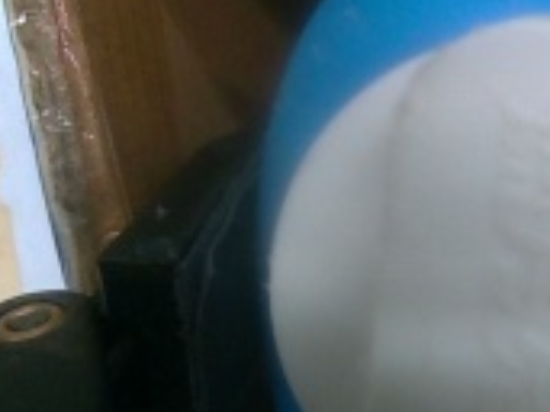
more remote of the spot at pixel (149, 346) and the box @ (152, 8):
box @ (152, 8)
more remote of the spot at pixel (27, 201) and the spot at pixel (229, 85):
spot at pixel (27, 201)
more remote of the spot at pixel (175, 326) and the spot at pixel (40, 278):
spot at pixel (40, 278)
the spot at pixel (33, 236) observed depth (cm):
28.4
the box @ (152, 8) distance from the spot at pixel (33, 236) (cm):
19.9
